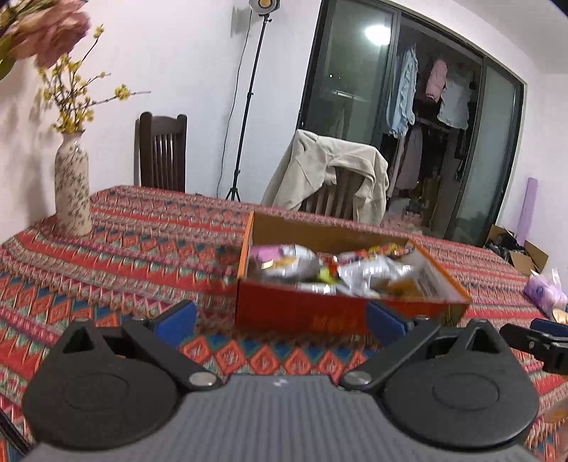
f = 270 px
Query: Range to pixel (426, 168) in m?
Result: 3.45 meters.
Query: i need the depth for pixel (332, 85)
Answer in m.
Result: 1.86 meters.
Query: I need to know: is pixel (236, 84) nearer the camera than pixel (174, 297) is? Answer yes or no.
Result: No.
